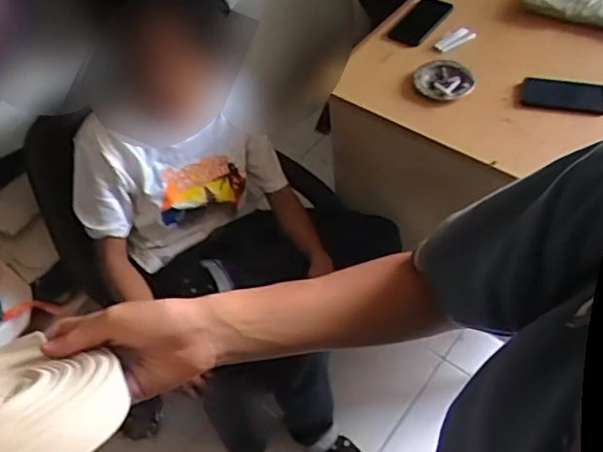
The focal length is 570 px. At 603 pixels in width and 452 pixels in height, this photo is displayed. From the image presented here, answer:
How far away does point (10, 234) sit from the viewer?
1.377 meters

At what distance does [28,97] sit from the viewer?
1.163 metres

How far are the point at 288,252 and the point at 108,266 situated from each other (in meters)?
0.395

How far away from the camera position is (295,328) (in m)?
0.449

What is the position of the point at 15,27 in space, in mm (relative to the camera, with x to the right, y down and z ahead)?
(-525, -364, 1049)

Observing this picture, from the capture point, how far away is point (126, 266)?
123.3 cm

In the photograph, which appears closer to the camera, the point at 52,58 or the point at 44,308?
the point at 52,58

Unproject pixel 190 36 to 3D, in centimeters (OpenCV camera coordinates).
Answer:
(-21.4, -36.6, 110.4)

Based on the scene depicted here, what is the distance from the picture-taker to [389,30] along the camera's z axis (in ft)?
4.134

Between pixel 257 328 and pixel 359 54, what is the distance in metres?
0.909

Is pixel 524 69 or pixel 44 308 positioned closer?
pixel 524 69

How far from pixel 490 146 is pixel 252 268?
1.746ft

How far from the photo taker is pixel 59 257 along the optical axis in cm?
131.0

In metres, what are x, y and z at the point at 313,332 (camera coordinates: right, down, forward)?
(0.009, 0.085, 0.456)

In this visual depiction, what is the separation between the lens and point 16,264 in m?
1.360

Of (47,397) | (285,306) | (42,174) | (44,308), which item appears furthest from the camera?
(44,308)

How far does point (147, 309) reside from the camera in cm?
41.2

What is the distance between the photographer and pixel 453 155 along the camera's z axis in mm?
1114

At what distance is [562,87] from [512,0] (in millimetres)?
592

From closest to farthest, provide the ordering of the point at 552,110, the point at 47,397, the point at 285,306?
the point at 47,397 < the point at 285,306 < the point at 552,110

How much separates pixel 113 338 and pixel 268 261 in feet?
2.763

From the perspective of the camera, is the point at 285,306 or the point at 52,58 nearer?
the point at 285,306

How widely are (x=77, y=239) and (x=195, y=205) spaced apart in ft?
0.887
